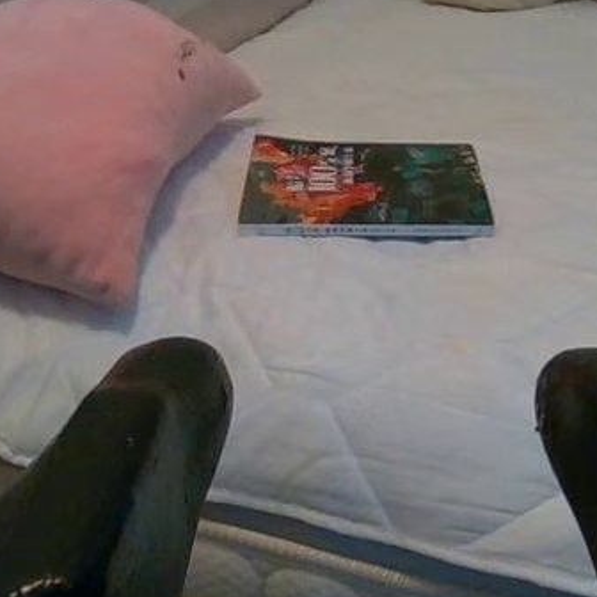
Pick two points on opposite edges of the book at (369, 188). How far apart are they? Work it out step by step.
Actual span ~ 19.4 cm
Edge pixels: (245, 183), (485, 193)
Span in the image = sqrt((485 - 245)**2 + (193 - 183)**2) = 240 px
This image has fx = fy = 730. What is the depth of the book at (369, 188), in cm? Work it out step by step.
Depth = focal length * actual span / span in the image = 730 * 19.4 / 240 = 59.0 cm
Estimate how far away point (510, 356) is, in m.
0.445
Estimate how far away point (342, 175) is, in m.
0.611
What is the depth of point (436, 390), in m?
0.429
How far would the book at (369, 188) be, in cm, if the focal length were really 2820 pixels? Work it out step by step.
Depth = focal length * actual span / span in the image = 2820 * 19.4 / 240 = 227.9 cm
